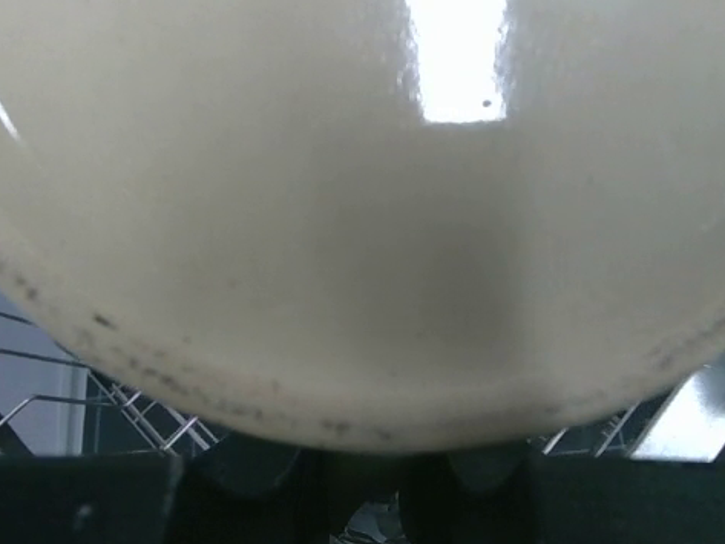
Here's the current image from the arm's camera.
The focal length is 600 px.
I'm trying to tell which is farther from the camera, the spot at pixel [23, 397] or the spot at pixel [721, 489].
the spot at pixel [23, 397]
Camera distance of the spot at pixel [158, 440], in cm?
56.6 cm
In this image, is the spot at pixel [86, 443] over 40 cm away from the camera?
yes
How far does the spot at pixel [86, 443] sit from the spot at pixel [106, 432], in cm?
2.3 cm
